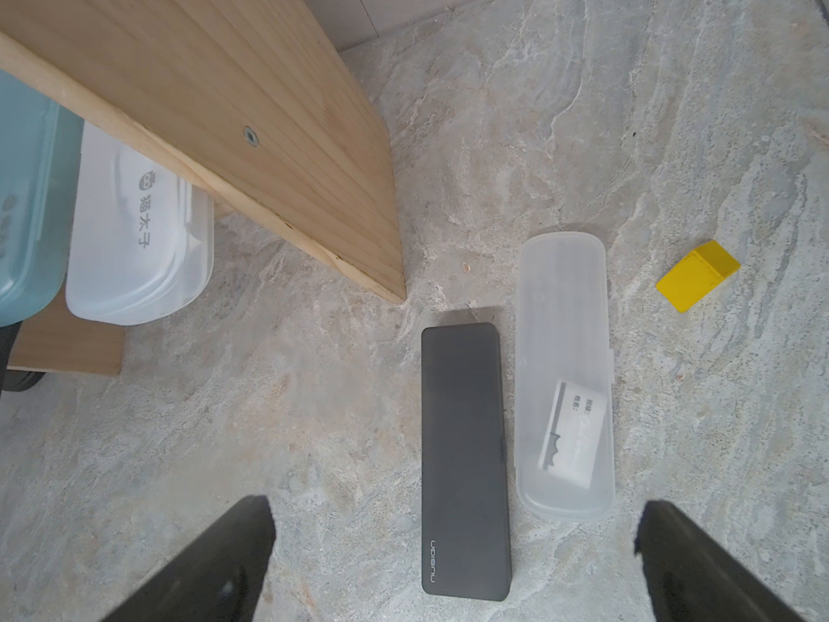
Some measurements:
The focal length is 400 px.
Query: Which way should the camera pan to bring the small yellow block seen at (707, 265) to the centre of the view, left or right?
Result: right
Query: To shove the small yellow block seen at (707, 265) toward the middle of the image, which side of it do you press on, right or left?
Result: right
